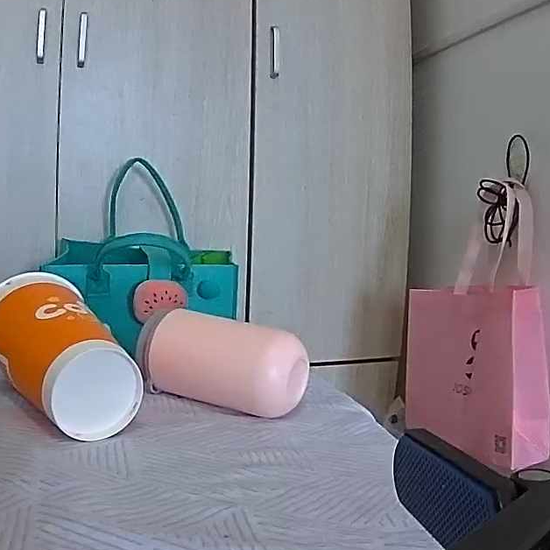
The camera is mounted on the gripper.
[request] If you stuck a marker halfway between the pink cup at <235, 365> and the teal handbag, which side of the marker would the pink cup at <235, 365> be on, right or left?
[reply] right
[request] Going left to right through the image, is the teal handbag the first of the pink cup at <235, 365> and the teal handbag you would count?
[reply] yes
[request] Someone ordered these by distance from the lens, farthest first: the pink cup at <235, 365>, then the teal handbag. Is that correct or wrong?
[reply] wrong
